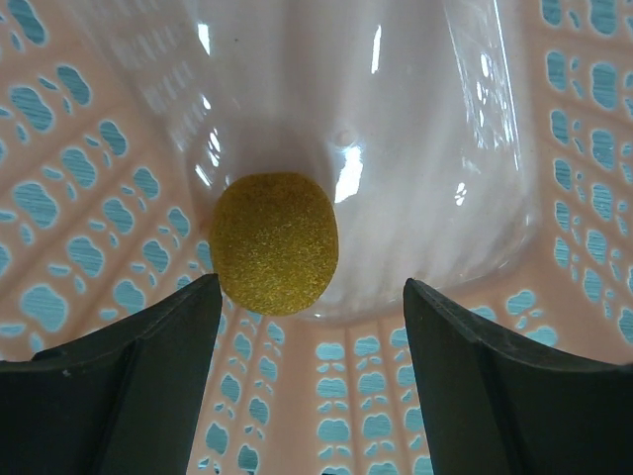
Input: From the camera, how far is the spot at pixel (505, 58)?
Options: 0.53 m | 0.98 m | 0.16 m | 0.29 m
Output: 0.16 m
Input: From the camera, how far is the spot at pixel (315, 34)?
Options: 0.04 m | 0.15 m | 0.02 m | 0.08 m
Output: 0.15 m
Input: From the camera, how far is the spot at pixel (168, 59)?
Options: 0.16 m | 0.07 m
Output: 0.16 m
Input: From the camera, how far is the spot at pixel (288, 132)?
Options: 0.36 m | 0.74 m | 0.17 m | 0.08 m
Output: 0.17 m
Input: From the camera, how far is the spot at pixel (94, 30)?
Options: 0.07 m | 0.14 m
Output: 0.14 m
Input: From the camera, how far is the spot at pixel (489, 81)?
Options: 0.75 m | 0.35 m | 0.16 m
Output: 0.16 m
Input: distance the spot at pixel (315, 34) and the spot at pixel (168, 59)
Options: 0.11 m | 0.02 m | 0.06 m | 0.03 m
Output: 0.06 m
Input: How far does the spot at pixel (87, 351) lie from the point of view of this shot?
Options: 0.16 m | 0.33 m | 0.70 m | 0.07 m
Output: 0.07 m
